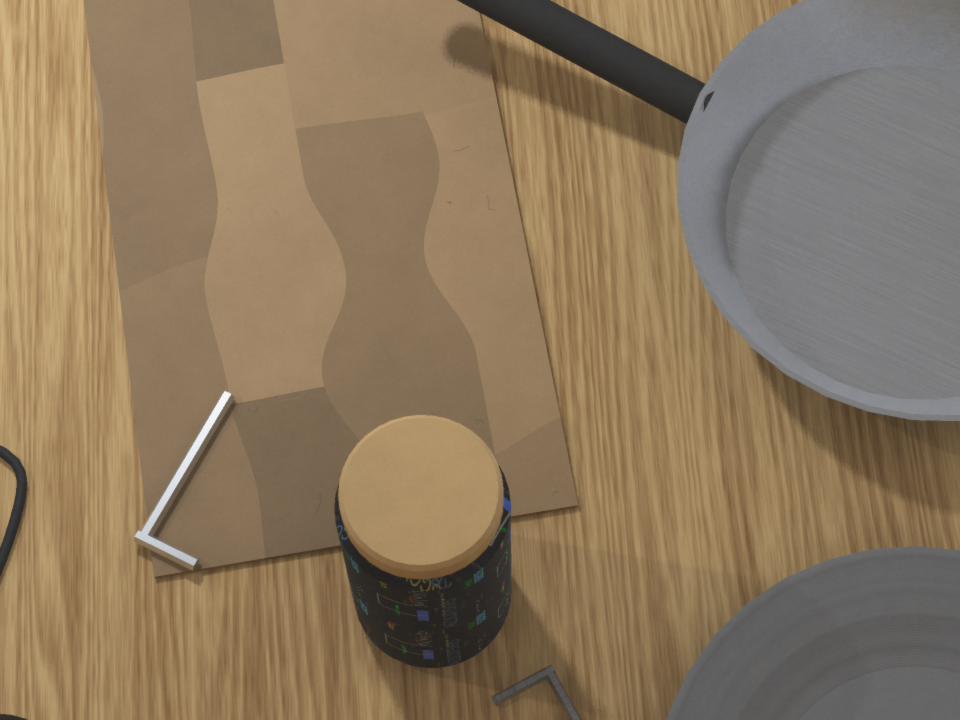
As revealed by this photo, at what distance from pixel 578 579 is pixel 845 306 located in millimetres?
193

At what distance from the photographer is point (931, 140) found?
3.809ft

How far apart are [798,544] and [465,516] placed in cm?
22.0

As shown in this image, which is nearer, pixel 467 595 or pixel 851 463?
pixel 467 595

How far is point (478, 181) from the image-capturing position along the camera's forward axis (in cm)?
115.7

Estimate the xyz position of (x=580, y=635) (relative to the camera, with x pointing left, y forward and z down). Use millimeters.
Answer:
(-47, 1068, 129)

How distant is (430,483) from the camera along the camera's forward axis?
0.938 m

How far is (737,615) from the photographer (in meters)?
1.048

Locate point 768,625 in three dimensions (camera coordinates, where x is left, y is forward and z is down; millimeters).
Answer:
(-133, 1050, 122)

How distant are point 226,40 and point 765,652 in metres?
0.425

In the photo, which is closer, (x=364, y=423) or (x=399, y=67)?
(x=364, y=423)

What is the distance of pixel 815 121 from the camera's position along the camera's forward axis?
1.166 m

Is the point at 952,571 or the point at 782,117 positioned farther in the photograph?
the point at 782,117

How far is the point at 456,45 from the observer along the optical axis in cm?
118.8

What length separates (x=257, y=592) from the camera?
1079mm

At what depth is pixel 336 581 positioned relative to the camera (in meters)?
1.080

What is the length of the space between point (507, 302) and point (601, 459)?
9.4 centimetres
